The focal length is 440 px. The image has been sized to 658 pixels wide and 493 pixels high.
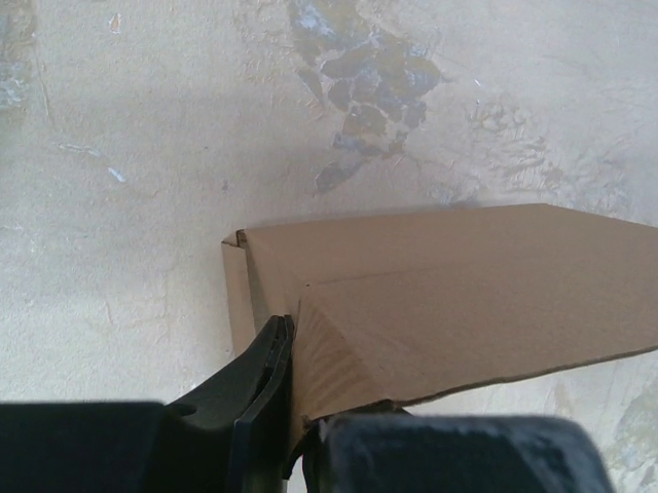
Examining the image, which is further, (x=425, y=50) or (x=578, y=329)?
(x=425, y=50)

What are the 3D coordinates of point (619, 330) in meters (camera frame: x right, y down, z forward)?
(0.080, 0.023, 0.122)

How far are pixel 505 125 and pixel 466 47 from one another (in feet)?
0.196

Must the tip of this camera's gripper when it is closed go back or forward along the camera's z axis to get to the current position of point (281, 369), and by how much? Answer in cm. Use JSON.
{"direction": "back", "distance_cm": 5.1}

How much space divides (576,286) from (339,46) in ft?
0.609

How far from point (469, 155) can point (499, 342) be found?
0.693 feet

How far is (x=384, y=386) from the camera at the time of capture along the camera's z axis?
0.293 feet

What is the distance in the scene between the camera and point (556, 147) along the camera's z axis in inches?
13.02

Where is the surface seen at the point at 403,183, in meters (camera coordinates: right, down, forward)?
(0.047, -0.040, 0.280)

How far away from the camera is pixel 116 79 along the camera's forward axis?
213 mm

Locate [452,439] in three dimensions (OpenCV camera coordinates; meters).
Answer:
(0.009, 0.014, 0.032)

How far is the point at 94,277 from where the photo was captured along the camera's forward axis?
0.698 feet

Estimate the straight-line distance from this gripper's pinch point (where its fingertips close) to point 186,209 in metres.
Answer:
0.113

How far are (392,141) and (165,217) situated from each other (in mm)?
142

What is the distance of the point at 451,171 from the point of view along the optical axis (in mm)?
294

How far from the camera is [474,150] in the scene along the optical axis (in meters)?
0.300

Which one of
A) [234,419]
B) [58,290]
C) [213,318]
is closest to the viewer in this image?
[234,419]

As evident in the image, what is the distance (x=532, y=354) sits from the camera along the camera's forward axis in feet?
0.352

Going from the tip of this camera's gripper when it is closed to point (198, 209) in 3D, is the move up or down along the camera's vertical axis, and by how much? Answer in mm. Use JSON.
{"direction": "up", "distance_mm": 46}

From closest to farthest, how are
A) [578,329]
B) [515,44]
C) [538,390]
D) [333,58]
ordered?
[578,329] < [333,58] < [515,44] < [538,390]

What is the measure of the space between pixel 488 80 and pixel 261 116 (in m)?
0.164

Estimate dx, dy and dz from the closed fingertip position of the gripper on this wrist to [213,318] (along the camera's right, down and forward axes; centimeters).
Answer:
(-5.3, 1.3, 8.9)

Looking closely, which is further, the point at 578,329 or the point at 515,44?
the point at 515,44

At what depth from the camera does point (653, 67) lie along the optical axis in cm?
37.1

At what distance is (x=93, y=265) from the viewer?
21.2 centimetres

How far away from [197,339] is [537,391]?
0.840ft

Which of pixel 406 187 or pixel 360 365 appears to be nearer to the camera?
pixel 360 365
